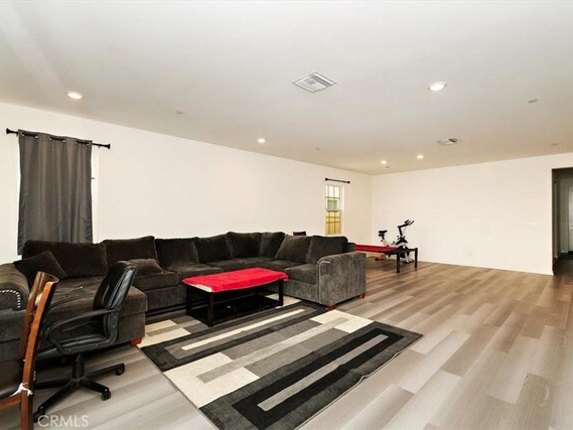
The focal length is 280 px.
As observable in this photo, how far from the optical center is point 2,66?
261 centimetres

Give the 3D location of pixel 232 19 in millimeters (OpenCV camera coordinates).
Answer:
(-381, -1365, 1952)

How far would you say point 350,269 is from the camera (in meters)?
4.30

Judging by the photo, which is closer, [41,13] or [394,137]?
[41,13]

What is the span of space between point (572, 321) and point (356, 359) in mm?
2995

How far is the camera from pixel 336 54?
7.81ft

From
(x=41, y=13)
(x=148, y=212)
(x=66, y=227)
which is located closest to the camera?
(x=41, y=13)

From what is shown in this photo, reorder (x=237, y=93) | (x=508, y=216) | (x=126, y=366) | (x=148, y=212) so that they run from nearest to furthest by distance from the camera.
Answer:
(x=126, y=366), (x=237, y=93), (x=148, y=212), (x=508, y=216)

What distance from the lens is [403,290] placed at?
4.88m

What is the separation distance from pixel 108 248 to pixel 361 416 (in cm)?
383

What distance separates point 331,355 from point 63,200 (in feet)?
13.2

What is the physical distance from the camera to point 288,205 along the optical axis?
7.01m

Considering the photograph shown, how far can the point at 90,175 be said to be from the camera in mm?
4099

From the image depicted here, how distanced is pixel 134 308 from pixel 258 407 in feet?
5.29

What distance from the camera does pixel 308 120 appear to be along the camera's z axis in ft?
13.4

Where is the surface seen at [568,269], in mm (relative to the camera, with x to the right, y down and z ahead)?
(6875, 1326, 6831)

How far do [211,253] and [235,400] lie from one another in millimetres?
3266

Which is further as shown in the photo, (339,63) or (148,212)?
(148,212)

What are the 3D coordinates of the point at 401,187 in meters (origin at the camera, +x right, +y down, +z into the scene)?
(3.61, -0.86, 8.80)

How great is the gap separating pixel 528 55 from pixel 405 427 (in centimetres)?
305

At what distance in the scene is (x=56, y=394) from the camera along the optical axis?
190 cm

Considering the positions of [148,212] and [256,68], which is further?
[148,212]

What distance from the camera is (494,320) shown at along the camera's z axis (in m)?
3.50
